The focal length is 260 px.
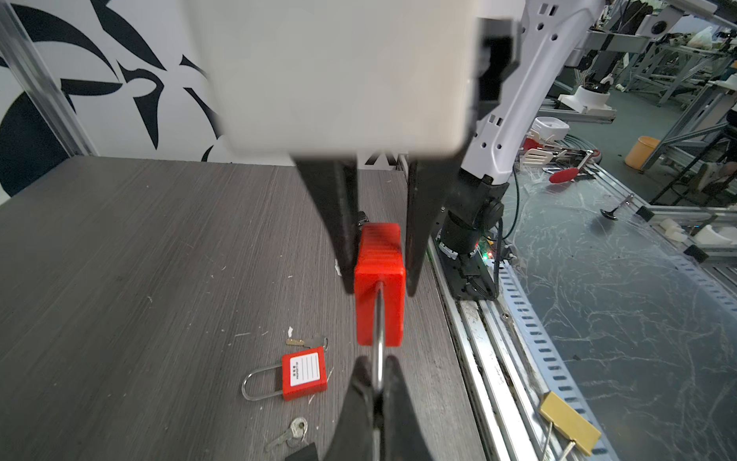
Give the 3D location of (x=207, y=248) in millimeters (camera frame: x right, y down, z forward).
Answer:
(-254, 26, 425)

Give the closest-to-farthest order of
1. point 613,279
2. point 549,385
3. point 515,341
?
1. point 549,385
2. point 515,341
3. point 613,279

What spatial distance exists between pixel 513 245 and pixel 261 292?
0.434 m

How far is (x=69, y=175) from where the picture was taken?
1.711 ft

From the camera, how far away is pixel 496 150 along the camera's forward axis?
323 mm

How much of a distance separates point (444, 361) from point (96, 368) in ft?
1.283

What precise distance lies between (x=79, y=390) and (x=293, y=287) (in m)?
0.227

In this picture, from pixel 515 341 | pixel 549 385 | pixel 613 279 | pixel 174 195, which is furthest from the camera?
pixel 174 195

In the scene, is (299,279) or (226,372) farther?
(299,279)

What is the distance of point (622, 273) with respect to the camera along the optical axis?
45.3cm

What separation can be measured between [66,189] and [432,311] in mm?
674

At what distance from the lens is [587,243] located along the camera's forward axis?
1.648 feet

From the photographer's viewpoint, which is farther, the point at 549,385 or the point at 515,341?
the point at 515,341

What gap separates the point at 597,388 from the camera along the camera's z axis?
31.9 centimetres

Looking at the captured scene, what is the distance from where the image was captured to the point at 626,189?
2.164 ft

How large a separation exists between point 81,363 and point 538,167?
914 millimetres

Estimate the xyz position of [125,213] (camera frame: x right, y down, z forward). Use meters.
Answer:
(-0.417, -0.028, 0.464)

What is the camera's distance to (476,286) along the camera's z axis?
404 millimetres

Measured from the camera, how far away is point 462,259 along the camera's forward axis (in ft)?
1.432

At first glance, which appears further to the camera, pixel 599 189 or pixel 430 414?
pixel 599 189

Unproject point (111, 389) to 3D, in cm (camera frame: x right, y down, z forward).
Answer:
(-26.5, 15.3, 28.6)

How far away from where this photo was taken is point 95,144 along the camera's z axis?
2.027 ft

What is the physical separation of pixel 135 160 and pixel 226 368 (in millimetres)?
519
